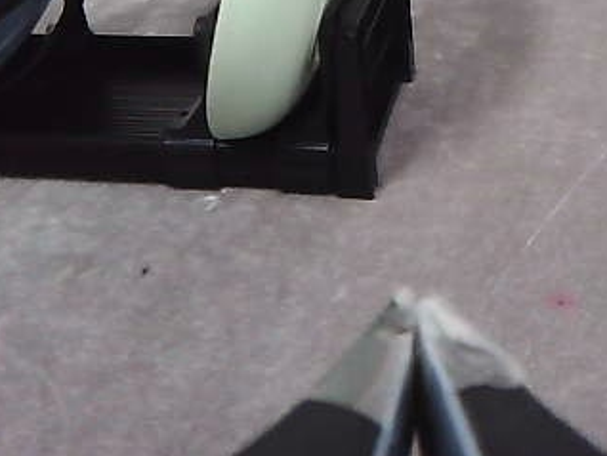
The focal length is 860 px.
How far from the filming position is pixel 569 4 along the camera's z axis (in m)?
0.499

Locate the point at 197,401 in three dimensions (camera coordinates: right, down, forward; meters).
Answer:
(-0.034, 0.056, 0.293)

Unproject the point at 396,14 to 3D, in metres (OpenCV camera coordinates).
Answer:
(0.044, -0.104, 0.409)

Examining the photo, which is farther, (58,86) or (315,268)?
(58,86)

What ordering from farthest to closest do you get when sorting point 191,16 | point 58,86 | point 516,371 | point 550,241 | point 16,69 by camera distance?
1. point 191,16
2. point 58,86
3. point 16,69
4. point 550,241
5. point 516,371

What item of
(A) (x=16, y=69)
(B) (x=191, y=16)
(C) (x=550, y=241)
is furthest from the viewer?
(B) (x=191, y=16)

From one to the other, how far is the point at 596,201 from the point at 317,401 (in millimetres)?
275

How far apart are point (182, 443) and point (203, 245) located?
98 millimetres

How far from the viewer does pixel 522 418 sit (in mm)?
92

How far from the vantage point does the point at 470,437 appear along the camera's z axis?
0.291 feet

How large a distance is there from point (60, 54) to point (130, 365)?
0.223 metres

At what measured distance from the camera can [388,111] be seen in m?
0.421

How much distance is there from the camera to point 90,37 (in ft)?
1.599

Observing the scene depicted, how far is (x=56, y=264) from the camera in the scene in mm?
362

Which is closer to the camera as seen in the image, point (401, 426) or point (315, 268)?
point (401, 426)

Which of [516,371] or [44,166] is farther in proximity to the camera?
[44,166]

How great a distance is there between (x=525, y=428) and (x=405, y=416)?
0.085 feet

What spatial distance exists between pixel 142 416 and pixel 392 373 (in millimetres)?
202

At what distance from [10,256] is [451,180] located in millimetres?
184

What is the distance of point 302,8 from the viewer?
300 mm

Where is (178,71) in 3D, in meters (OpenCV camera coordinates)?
(-0.068, -0.086, 0.478)

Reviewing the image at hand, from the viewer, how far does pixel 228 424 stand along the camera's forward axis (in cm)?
28.4

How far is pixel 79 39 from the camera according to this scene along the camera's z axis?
1.585 feet
